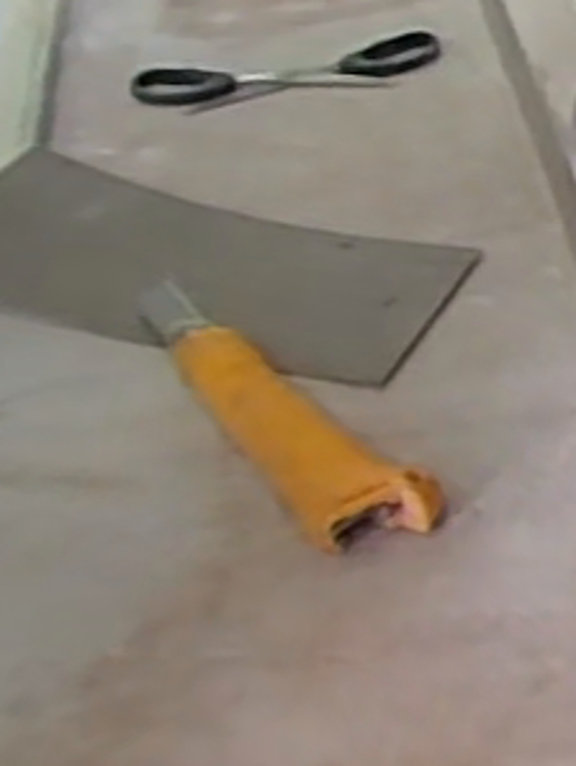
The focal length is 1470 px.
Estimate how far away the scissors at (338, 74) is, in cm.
76.4
